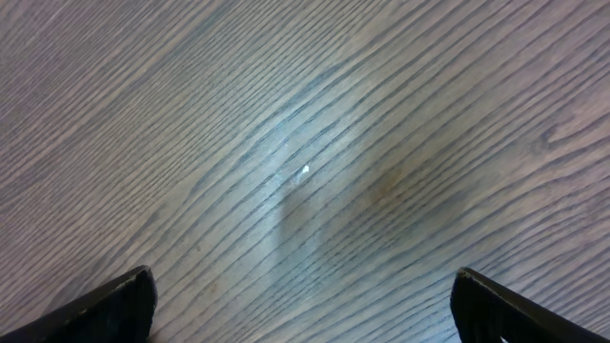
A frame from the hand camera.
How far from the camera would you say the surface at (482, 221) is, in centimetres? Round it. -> Around 20 centimetres.
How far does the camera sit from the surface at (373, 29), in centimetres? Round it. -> Around 20 centimetres.
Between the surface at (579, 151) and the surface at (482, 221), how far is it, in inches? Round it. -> Around 3 inches.
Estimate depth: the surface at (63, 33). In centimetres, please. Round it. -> Around 24 centimetres.
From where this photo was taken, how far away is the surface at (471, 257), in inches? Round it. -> Around 8 inches.
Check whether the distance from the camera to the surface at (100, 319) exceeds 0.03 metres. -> Yes.
